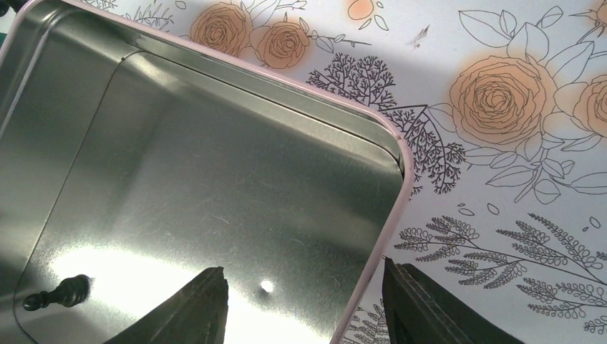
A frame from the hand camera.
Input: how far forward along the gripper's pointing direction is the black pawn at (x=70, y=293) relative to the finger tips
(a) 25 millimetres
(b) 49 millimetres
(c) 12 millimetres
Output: (b)
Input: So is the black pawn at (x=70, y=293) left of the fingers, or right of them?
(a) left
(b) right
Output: (a)
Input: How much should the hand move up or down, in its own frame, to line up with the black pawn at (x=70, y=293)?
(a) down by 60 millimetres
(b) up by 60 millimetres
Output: (a)
